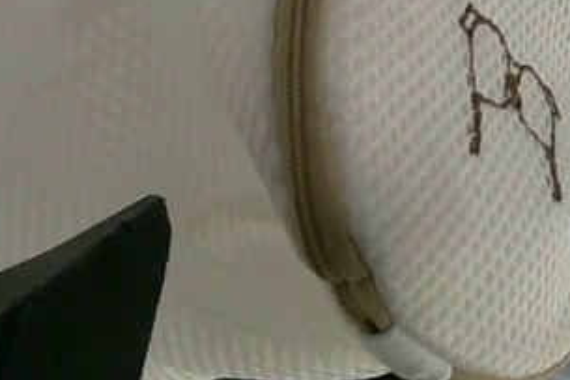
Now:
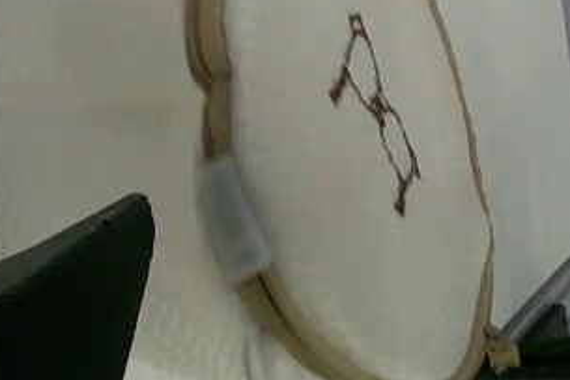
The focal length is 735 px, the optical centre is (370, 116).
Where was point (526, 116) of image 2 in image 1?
hidden
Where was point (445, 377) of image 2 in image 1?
moved
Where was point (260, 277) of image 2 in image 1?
moved
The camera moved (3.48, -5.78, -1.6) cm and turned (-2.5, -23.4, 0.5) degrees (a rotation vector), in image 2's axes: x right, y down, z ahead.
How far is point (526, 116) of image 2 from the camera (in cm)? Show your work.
In image 1: hidden, so can't triangulate
Estimated depth ≈ 62.5 cm
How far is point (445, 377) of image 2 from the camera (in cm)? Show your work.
In image 1: it moved, so can't triangulate
Estimated depth ≈ 21.4 cm
